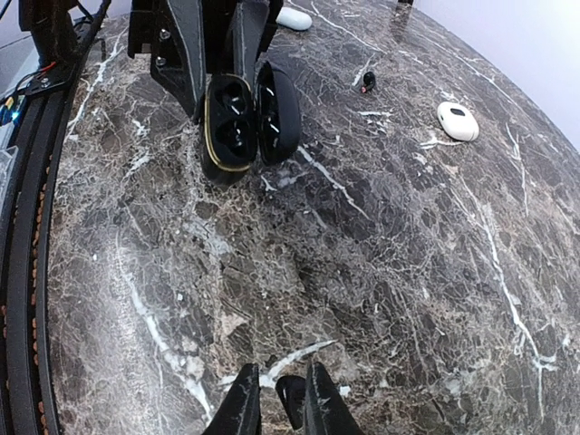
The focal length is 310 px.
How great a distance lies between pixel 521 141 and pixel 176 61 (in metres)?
0.41

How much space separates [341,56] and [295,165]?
0.22 meters

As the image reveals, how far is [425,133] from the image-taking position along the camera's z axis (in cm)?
29.5

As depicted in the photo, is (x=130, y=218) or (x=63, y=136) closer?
(x=130, y=218)

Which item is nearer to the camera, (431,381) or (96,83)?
(431,381)

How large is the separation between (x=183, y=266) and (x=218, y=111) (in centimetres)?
10.8

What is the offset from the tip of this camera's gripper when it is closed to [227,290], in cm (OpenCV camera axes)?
(-3.4, -0.7, 9.5)

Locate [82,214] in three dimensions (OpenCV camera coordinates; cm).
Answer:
(-15.5, -0.3, 20.8)

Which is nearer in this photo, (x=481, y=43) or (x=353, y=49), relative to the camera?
(x=353, y=49)

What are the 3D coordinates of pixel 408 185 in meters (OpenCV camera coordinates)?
(0.109, -0.028, 0.252)

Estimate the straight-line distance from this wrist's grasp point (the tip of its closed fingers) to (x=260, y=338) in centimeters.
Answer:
8.4

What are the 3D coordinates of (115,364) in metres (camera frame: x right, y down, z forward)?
(-0.099, 0.088, 0.154)

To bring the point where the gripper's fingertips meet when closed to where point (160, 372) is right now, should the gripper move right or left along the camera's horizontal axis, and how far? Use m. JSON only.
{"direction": "left", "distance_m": 0.070}

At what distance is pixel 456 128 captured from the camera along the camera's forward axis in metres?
0.28

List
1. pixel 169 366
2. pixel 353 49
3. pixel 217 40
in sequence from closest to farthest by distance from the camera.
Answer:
pixel 169 366
pixel 217 40
pixel 353 49

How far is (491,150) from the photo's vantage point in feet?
0.98

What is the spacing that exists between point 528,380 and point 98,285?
319 mm

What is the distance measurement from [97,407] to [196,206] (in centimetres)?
15.4

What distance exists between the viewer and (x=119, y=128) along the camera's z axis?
0.26 meters

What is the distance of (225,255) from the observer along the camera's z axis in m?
0.20

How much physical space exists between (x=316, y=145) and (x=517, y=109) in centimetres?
37.3

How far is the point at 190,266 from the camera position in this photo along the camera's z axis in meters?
0.20

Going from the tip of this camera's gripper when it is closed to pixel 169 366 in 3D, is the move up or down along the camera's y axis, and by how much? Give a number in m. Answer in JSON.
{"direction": "down", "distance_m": 0.034}

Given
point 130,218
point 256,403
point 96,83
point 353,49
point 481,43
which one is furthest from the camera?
point 481,43

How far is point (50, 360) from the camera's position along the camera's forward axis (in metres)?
0.15

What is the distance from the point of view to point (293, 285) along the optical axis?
19.5cm

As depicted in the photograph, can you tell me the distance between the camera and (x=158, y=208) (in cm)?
21.7
